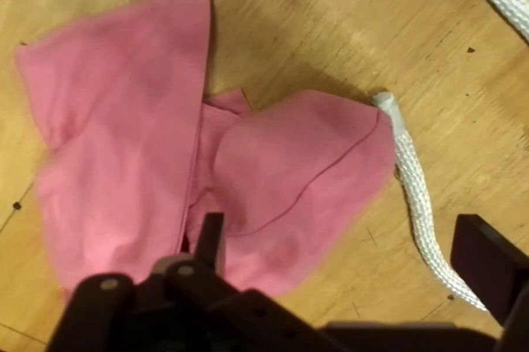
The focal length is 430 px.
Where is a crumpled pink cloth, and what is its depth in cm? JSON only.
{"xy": [130, 149], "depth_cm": 24.9}
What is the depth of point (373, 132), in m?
0.25
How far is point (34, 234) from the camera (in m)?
0.30
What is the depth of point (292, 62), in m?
0.26
